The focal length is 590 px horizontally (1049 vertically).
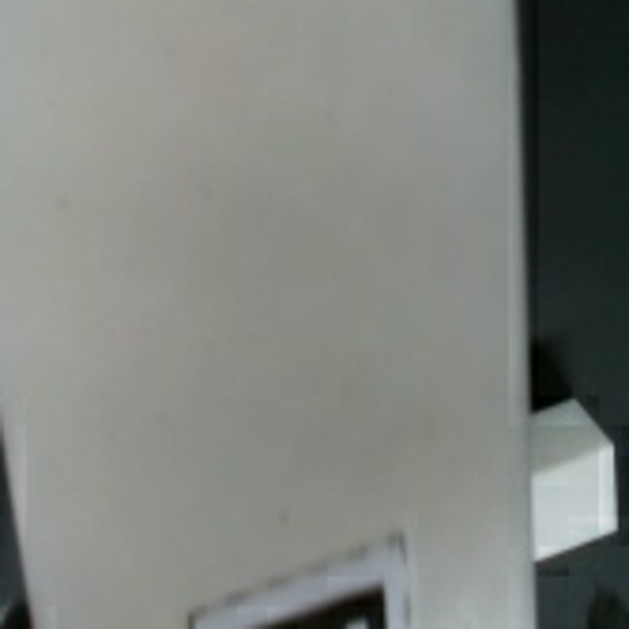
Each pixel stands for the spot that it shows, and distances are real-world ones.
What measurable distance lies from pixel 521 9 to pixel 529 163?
0.034m

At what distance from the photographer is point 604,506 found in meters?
0.230

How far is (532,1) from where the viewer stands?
230mm

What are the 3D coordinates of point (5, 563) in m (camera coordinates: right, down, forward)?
(-0.127, 0.058, 0.243)

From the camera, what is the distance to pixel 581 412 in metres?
0.248

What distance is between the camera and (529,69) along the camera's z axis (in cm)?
23.4

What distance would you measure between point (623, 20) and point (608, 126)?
0.023 m

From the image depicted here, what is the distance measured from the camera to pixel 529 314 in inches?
9.78

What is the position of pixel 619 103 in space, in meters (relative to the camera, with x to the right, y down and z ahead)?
(0.121, -0.047, 0.239)

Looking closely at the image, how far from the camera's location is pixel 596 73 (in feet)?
0.777

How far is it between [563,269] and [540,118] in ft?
0.121

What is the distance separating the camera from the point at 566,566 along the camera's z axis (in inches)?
10.53

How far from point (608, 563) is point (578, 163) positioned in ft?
0.341

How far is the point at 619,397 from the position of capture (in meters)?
0.258

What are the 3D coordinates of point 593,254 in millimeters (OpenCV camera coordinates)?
(114, -14, 247)

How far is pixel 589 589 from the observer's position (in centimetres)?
27.0

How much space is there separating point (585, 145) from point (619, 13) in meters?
0.030
